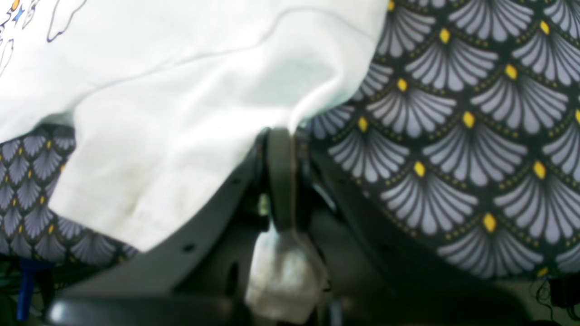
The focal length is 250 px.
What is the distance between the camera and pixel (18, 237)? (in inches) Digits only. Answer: 8
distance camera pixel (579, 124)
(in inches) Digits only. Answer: 5
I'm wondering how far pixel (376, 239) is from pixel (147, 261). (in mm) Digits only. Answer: 53
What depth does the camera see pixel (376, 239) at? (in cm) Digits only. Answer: 6
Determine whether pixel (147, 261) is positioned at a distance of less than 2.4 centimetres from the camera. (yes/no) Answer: No.
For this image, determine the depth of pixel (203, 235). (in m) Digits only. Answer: 0.06
